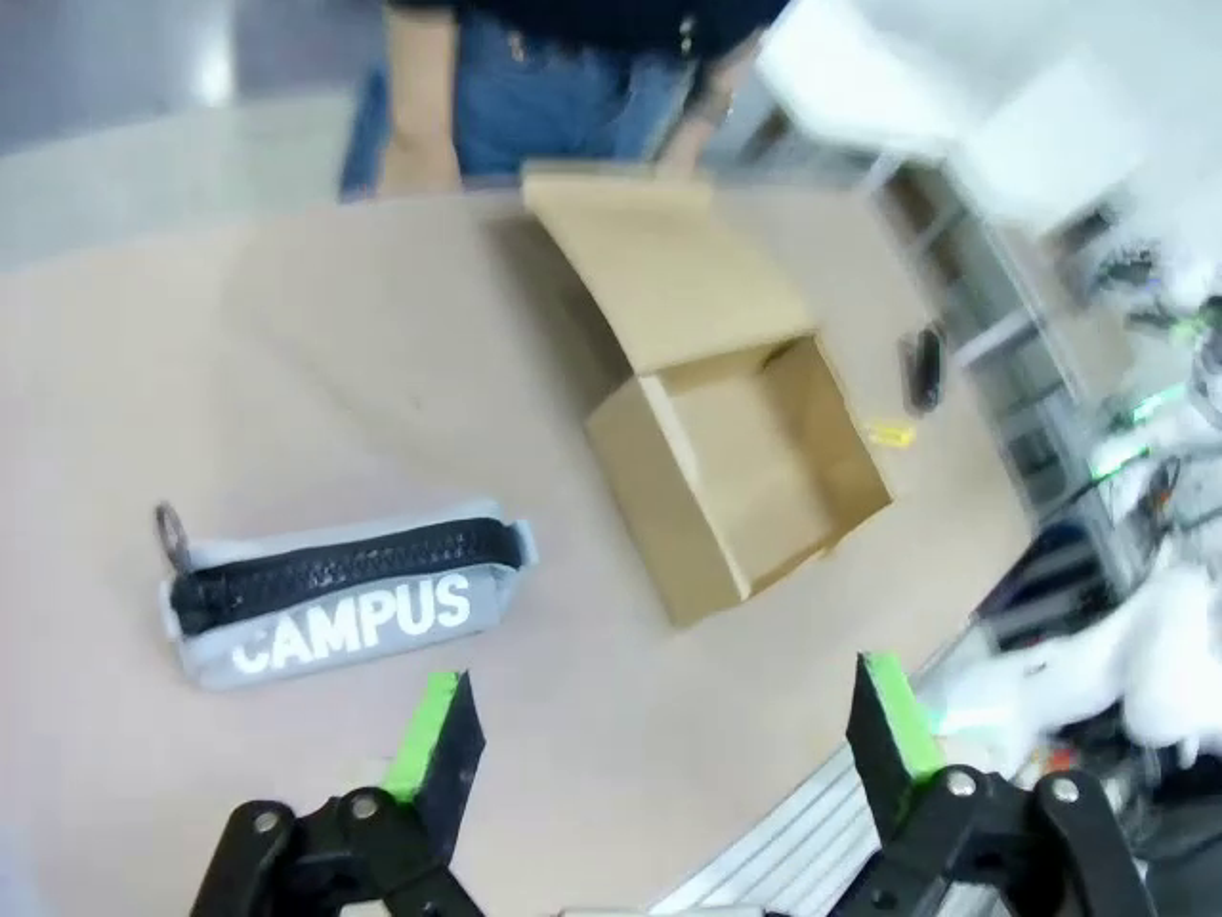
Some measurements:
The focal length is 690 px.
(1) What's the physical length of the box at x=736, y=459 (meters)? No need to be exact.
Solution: 0.39 m
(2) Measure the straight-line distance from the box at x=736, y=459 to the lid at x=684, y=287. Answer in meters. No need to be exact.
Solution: 0.17 m
